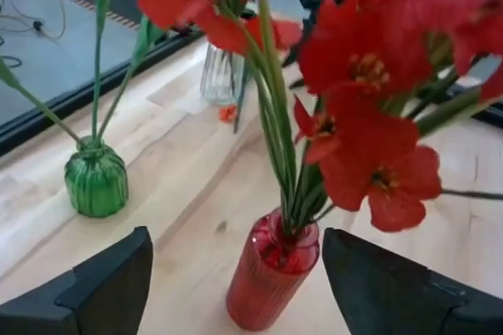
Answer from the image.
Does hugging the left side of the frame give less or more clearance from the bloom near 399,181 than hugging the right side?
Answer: More.
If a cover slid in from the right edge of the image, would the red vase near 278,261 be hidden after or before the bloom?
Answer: After.
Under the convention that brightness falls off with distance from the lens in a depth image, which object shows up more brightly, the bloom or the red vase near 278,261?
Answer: The bloom.
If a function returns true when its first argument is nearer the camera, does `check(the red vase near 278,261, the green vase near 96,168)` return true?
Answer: Yes.
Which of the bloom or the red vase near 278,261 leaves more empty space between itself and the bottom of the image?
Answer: The bloom.
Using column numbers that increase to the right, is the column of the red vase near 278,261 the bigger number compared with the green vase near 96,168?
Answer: Yes.
